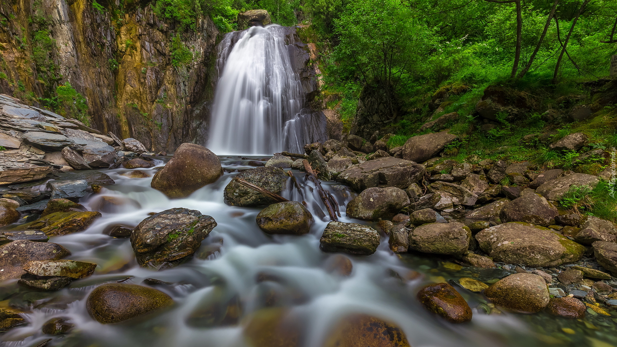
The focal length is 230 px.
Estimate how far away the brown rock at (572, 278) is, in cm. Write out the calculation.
Edge pixels: (558, 279), (582, 273)
Physical size ≈ 31.6 cm
Size in pixels = √((582 − 558)² + (279 − 273)²) = 25 px
Distance = focal length × physical size / size in pixels = 230 × 31.6 / 25 = 290.7 cm
